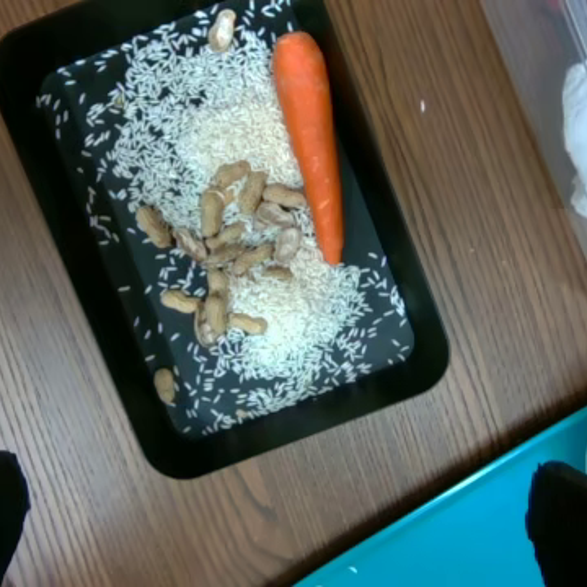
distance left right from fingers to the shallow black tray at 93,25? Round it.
To line the gripper up with the shallow black tray at 93,25, it needs to move 11 centimeters to the left.
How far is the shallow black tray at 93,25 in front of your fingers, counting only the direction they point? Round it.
Measured along the approach axis, the fingertips are short of the shallow black tray at 93,25 by 27 centimeters.
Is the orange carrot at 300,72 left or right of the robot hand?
Relative to the end effector, the orange carrot at 300,72 falls on the right.
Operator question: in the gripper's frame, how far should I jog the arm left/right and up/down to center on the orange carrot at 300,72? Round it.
To line the gripper up with the orange carrot at 300,72 in its own frame, it should move 1 centimeter to the right and 5 centimeters up.
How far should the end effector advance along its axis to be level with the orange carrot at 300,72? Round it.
In the pointing direction, the distance still to close between the jaws and the orange carrot at 300,72 is 25 centimeters.
